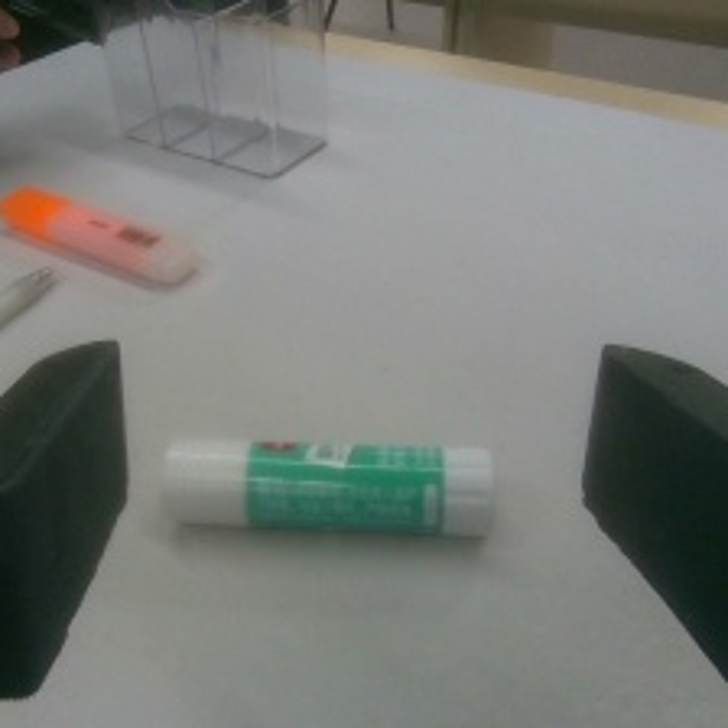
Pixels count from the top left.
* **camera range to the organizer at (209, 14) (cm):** 38.5
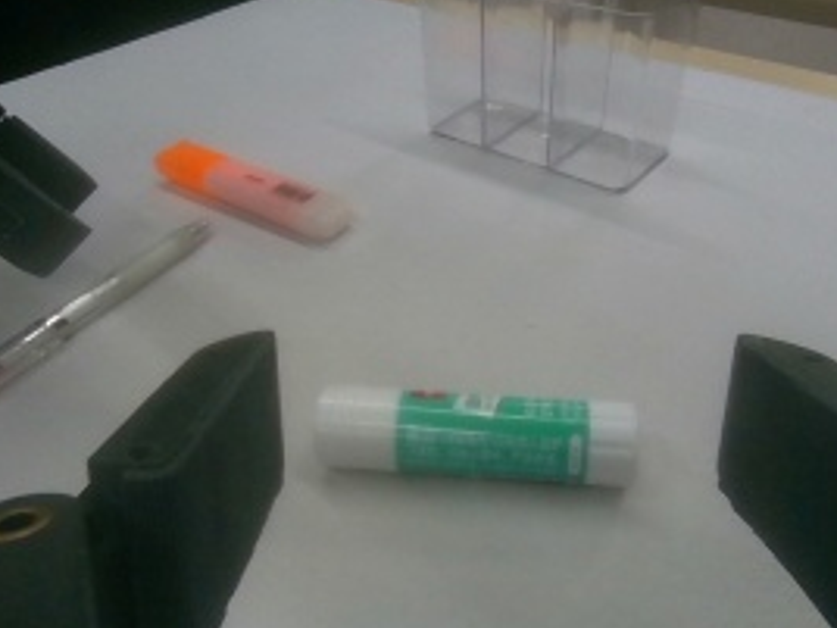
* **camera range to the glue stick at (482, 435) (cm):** 19.9
